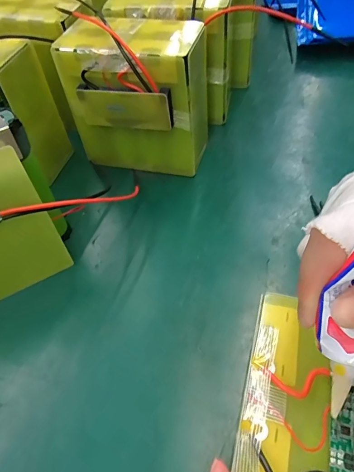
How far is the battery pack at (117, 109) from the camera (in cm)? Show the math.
Edge pixels: (130, 18), (130, 169)
Actual size ≈ 16.8 cm
Size in the image = 169 - 18 = 151 px
Focal length ≈ 360 px
Depth = focal length * actual size / size in the image = 360 * 16.8 / 151 = 40.1 cm
